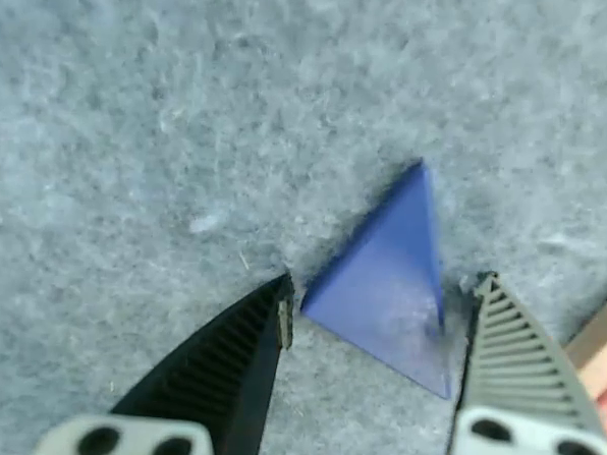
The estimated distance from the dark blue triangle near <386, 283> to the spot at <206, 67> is 6.3 centimeters.
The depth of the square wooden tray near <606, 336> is 11.4 centimeters.
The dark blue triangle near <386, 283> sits 11.0 centimeters from the camera.
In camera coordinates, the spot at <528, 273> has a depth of 11.2 centimeters.
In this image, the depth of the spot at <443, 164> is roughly 10.1 centimeters.
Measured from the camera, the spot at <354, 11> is 8.9 centimeters away.
